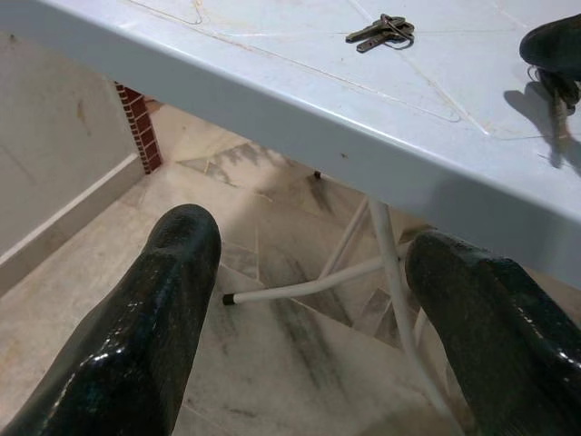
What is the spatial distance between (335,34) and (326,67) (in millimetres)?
41

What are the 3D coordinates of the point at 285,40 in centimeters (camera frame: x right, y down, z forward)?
(-0.5, -11.4, 23.6)

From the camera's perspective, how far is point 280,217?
1.06m

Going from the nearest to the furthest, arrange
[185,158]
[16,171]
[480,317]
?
[480,317] < [16,171] < [185,158]

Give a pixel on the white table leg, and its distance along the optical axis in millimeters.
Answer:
[386, 246], 556 millimeters

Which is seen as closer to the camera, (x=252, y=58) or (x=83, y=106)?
(x=252, y=58)

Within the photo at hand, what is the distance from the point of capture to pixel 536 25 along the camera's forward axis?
0.27 m

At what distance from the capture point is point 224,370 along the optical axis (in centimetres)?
83.6

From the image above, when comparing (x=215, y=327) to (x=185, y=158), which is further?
(x=185, y=158)

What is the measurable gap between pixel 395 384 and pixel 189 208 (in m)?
0.87

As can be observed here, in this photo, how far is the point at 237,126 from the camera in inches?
8.87

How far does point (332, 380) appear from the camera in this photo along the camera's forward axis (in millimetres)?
836

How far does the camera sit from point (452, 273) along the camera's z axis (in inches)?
3.26

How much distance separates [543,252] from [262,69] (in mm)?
174

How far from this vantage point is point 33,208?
0.87 m

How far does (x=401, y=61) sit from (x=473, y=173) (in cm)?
9.8

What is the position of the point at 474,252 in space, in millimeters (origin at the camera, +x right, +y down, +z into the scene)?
(40, 8, 81)

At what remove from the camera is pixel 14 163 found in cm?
79.9
